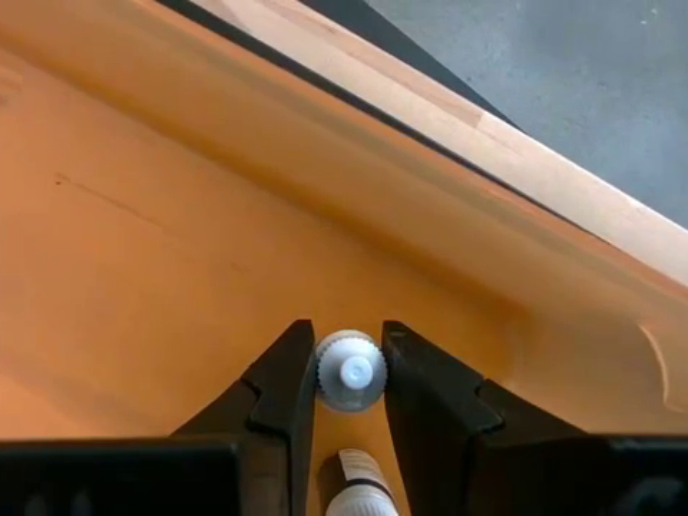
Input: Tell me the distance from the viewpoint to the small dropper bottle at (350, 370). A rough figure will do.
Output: around 0.09 m
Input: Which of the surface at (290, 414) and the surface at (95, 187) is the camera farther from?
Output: the surface at (95, 187)
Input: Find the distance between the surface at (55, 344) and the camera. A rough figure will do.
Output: around 0.13 m
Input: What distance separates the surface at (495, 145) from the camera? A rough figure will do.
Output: around 0.14 m
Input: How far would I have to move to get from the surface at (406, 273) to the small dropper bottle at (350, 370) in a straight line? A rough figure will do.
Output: around 0.05 m
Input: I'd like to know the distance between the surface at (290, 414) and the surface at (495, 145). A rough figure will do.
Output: around 0.11 m
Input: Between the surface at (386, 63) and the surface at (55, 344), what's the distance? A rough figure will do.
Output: around 0.13 m
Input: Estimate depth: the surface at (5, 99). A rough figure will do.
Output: around 0.13 m
